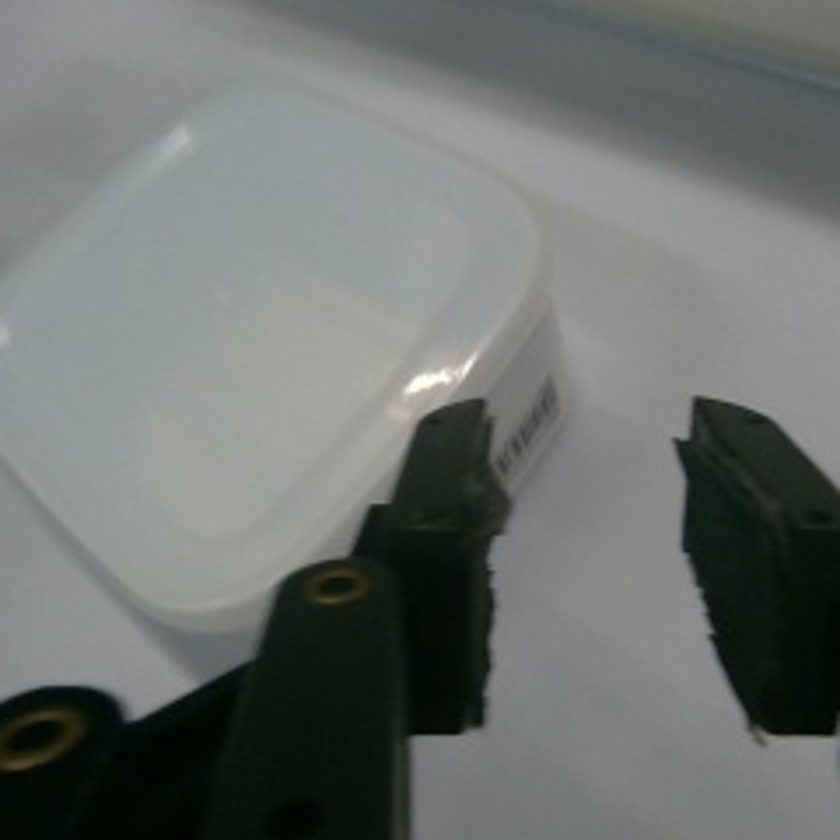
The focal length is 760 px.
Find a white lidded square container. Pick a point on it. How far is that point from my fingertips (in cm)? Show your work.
Where the fingertips would meet: pixel (584, 463), depth ≈ 11.2 cm
White lidded square container: pixel (246, 344), depth ≈ 16.0 cm
Ahead = object depth - fingertip depth = 16.0 - 11.2 = 4.8 cm
Right of the fingertips ≈ -6.7 cm
Down from the fingertips ≈ -2.2 cm
Straight-line distance = √(ahead² + right² + down²) = √(4.8² + (-6.7)² + (-2.2)²) = 8.5 cm
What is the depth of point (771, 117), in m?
0.24
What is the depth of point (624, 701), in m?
0.17
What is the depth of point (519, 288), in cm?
14.9
